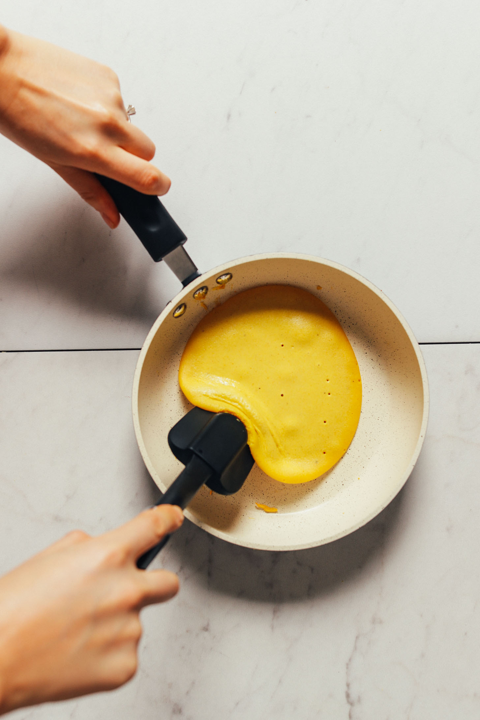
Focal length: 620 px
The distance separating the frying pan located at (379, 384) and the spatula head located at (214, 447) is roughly 134 mm.
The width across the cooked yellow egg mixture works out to 135 mm.
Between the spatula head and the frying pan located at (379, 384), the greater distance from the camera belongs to the frying pan.
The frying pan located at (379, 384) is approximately 204 mm in width.
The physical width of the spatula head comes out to 55 mm.
